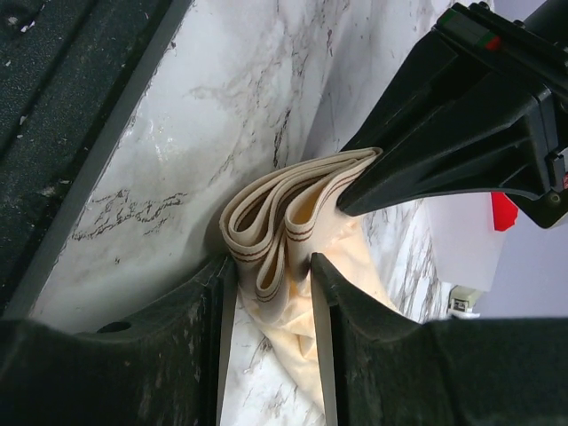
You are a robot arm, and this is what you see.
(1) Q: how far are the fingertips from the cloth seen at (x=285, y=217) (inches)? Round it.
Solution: 1 inch
